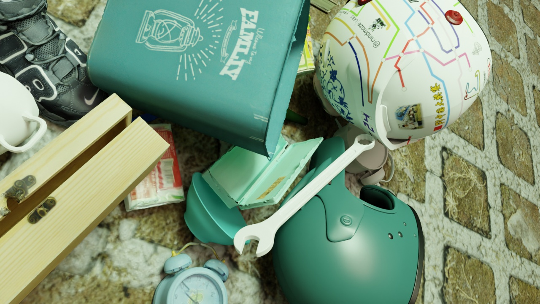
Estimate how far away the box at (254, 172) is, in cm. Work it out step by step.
Endpoints: (201, 174), (318, 146)
Real span ~ 18.1 cm
Apparent span = sqrt((318 - 201)**2 + (174 - 146)**2) = 120 px
Focal length ~ 390 px
Distance from the camera = focal length * real span / apparent span = 390 * 18.1 / 120 = 58.8 cm
